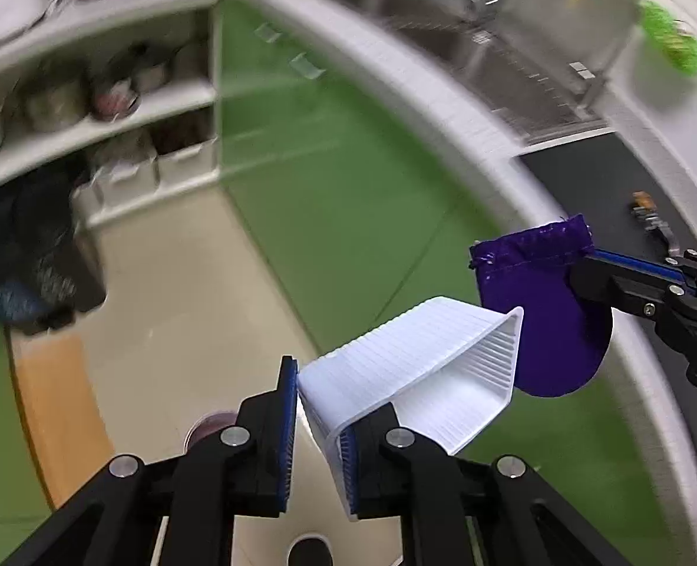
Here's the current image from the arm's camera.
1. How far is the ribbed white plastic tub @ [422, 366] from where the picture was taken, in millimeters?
104 mm
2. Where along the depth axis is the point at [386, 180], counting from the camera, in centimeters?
46.7 cm
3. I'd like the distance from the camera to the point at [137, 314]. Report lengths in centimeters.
97.1 cm
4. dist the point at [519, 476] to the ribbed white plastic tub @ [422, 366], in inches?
1.8 in
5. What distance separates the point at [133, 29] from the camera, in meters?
0.771 m
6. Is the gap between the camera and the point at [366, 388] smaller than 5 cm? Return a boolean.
False
